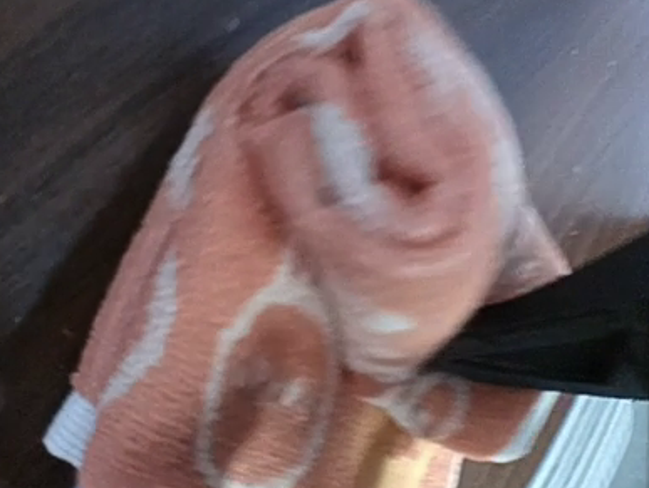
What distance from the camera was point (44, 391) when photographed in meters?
0.10

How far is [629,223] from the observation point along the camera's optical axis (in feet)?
1.09

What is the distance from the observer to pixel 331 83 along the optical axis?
0.310ft

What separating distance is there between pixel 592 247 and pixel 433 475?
0.18 metres

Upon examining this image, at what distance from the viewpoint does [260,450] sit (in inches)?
4.38

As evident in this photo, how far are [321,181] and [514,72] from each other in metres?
0.15

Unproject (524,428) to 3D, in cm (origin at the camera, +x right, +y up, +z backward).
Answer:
(5.6, -5.2, -14.6)

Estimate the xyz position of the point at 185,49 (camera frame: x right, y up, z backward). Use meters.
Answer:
(-0.029, 0.041, -0.112)

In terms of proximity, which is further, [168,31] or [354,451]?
[354,451]

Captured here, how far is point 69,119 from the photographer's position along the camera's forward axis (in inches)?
3.80

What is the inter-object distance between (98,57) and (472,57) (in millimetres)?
133

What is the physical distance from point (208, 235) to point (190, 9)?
5.2 cm

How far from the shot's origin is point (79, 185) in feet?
0.33

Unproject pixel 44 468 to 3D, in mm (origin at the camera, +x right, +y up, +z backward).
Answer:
(-56, -45, -97)

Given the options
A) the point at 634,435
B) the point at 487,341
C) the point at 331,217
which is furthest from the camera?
the point at 634,435

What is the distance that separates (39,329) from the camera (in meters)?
0.10

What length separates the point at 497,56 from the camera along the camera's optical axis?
0.648 feet

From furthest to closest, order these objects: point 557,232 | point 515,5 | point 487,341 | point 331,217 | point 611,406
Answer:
point 611,406 → point 557,232 → point 515,5 → point 487,341 → point 331,217

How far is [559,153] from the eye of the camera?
0.24m

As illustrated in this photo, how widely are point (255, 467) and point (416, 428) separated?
0.06 m

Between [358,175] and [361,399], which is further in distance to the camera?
[361,399]

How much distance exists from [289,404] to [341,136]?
0.191ft

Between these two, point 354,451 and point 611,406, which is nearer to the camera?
point 354,451
